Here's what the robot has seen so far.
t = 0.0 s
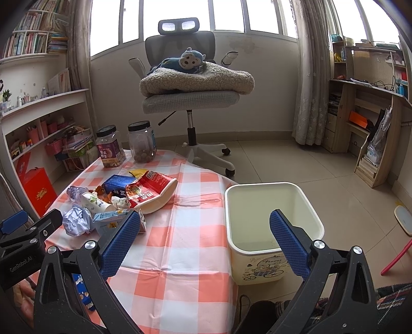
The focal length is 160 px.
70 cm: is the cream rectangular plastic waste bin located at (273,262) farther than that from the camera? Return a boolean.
False
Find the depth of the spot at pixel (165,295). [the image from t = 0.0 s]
18.9 cm.
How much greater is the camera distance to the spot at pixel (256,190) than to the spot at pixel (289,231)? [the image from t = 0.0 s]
36.4 cm.
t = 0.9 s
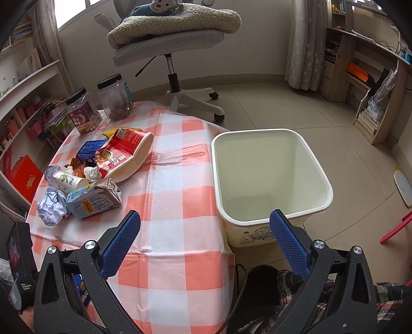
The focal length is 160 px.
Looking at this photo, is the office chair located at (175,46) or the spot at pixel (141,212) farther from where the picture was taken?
The office chair located at (175,46).
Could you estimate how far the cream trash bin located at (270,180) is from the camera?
46.1 cm.
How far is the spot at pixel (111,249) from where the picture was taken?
6.6 cm.
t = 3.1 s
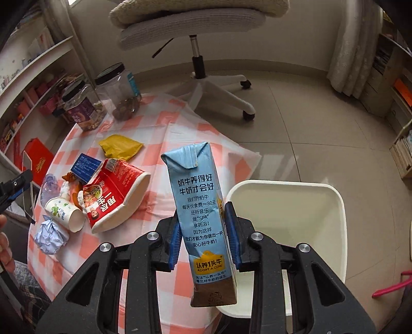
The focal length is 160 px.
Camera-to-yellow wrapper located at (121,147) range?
33.1 cm.
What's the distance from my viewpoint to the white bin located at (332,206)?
22.5 cm.
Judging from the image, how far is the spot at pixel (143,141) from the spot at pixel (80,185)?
19.2 cm.
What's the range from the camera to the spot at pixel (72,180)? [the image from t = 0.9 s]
24.5 cm.
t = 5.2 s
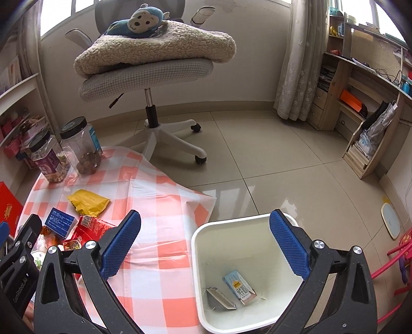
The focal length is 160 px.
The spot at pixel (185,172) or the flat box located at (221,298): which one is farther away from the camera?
The spot at pixel (185,172).
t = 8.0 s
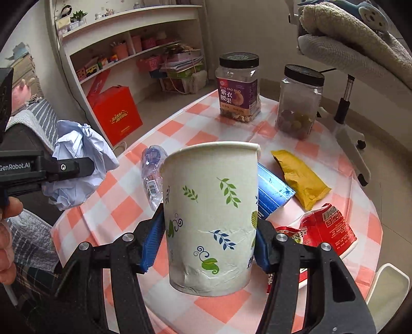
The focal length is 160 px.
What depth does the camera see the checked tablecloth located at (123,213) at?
26.3 cm.
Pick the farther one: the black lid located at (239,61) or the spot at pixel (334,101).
The spot at pixel (334,101).
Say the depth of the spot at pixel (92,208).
27.5 cm.
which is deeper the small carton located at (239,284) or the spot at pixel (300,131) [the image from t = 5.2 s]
The spot at pixel (300,131).
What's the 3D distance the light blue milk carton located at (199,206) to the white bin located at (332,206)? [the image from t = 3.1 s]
28.2 cm.
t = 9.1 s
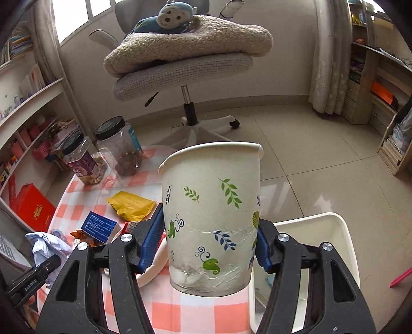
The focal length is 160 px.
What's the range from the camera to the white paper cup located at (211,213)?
7.2 cm.
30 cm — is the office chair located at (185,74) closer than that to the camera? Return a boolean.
False
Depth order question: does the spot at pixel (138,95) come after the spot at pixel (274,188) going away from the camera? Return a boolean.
False
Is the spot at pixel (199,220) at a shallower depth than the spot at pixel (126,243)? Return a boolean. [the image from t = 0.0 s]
False
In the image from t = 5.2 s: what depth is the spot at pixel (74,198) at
29.7 cm.
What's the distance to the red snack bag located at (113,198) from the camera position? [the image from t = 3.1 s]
23.7 cm.
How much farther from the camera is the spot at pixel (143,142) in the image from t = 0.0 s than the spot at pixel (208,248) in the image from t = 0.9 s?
38.1 cm.
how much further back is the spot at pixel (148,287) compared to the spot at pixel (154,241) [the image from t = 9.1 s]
13.1 cm.
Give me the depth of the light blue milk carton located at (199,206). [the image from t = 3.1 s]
9.5 cm.
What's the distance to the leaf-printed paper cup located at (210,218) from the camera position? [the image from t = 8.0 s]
7.1 cm.
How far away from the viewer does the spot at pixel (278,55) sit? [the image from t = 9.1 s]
89.5 cm.
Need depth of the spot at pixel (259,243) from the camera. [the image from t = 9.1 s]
7.9 cm.
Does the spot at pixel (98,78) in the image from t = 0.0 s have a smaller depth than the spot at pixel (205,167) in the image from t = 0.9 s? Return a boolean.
False
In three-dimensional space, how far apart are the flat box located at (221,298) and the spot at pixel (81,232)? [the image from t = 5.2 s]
39.1 cm.
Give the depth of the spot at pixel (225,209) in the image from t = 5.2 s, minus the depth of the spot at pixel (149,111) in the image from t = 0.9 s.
14.1 cm.
